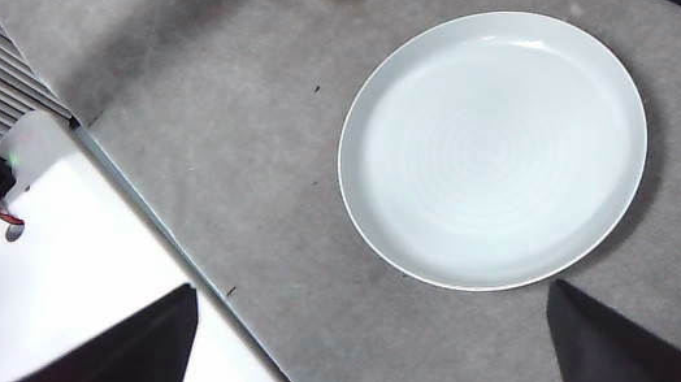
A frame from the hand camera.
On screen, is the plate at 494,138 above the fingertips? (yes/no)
Yes.
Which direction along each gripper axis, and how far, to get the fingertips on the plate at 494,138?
7.6 cm to the right; 4.9 cm down; 24.5 cm forward.
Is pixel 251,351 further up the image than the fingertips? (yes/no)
No.
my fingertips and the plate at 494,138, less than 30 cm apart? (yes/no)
Yes.
